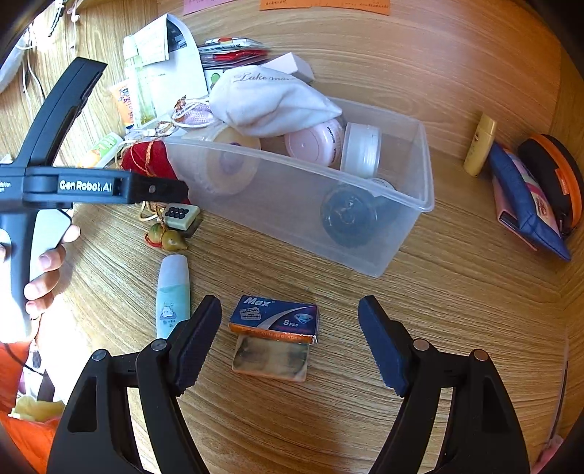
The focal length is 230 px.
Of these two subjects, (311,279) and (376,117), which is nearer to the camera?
(311,279)

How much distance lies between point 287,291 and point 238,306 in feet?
0.116

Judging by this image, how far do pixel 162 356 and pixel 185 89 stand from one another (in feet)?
1.147

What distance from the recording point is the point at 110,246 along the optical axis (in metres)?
0.172

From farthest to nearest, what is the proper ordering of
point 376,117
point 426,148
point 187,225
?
point 376,117, point 187,225, point 426,148

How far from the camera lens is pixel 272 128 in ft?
0.520

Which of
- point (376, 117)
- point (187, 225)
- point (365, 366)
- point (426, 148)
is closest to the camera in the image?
point (365, 366)

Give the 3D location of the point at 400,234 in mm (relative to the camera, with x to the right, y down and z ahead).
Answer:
(60, -4, 112)

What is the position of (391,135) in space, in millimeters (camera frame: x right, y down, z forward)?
(110, -114, 204)

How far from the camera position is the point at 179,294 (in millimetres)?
129

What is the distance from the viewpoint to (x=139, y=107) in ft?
0.931

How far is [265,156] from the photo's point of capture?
11.5 cm

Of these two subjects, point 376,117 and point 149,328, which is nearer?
point 149,328

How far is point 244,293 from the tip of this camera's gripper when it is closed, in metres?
0.034

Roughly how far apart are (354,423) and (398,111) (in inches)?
15.19

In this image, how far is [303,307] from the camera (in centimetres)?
12.8

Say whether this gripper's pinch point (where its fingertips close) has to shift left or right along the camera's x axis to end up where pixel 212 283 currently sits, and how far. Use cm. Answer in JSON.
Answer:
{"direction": "left", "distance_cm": 5.4}

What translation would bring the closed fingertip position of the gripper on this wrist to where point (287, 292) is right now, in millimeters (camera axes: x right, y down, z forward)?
(-2, -4, 16)

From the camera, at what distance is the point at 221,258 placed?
0.163 metres

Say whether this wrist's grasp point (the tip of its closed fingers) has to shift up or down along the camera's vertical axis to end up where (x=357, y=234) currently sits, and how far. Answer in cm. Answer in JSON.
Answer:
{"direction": "up", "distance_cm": 4.1}

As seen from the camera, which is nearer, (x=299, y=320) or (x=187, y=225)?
(x=299, y=320)

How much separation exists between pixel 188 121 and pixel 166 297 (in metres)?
0.147

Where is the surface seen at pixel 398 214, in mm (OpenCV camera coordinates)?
(54, -14, 102)

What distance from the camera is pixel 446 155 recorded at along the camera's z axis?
0.939 ft

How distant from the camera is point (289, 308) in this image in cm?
12.7

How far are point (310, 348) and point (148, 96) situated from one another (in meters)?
0.434

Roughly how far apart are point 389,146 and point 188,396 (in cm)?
28.1
